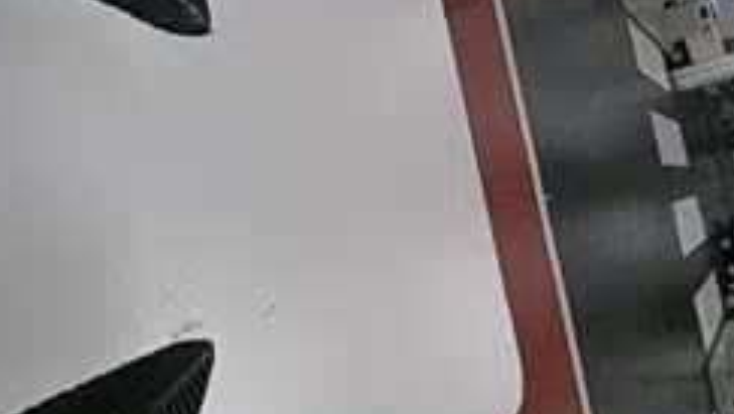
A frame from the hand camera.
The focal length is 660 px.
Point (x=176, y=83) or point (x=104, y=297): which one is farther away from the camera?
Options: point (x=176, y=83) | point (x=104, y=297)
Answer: point (x=176, y=83)
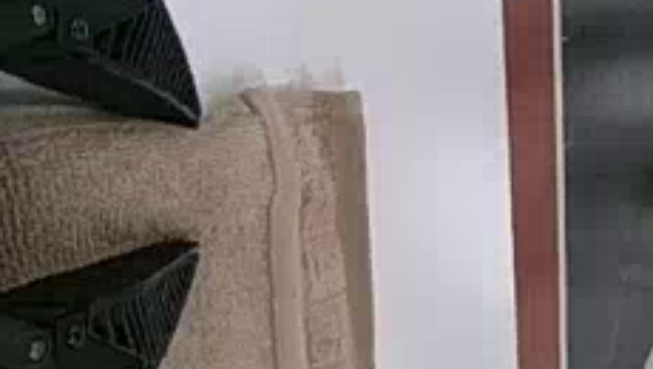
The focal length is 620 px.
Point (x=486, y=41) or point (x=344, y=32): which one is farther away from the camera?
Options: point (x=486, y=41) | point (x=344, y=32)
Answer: point (x=486, y=41)
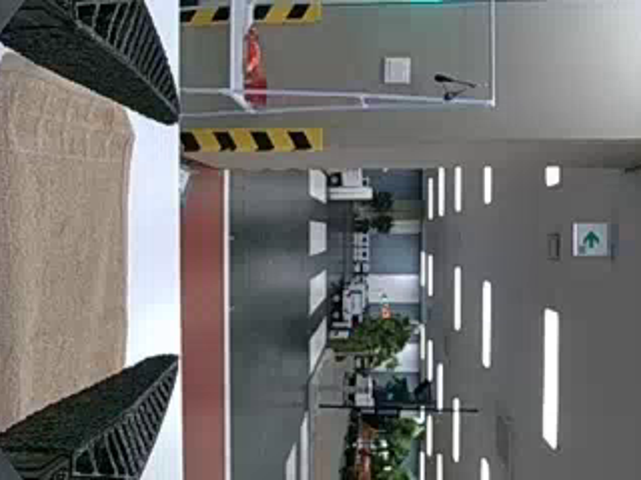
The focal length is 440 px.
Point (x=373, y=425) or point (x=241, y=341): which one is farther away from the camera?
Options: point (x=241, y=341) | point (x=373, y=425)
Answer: point (x=373, y=425)
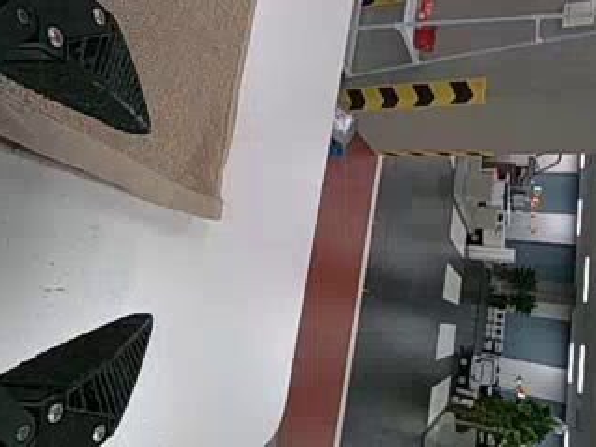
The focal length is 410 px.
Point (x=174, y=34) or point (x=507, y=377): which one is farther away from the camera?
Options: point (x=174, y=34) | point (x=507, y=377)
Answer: point (x=507, y=377)
